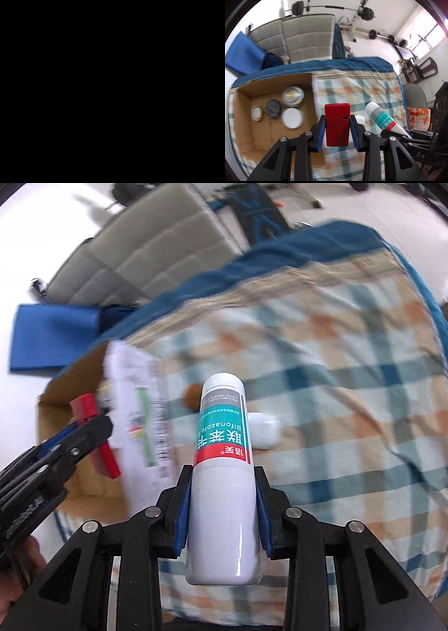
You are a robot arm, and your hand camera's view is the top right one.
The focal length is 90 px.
Between the plaid quilt at (364, 89) and the small red box at (337, 125), what's the distance? [centimetres] Digits only.
25.9
What's the straight distance from the spot at pixel (282, 104) over to the spot at pixel (395, 34)? [centimetres] Digits only.
315.0
The spot at pixel (385, 39) from the spot at pixel (327, 82), distance? [centimetres] Digits only.
281.6
Looking at this photo, what's the depth of the spot at pixel (285, 150)? [centimetres] Digits only.
5.1
Is the plaid quilt at (364, 89) or is the spot at pixel (385, 39) the farther one from the camera?
spot at pixel (385, 39)
Could you work out the distance between the spot at pixel (383, 88) and the spot at pixel (285, 150)? [centimetres] Digits only.
40.3
Is the small red box at (337, 125) or is the spot at pixel (395, 34) the farther one from the camera?
spot at pixel (395, 34)
I'd like the distance from the camera to the spot at pixel (282, 104). [centimetres] Digits only.
27.0
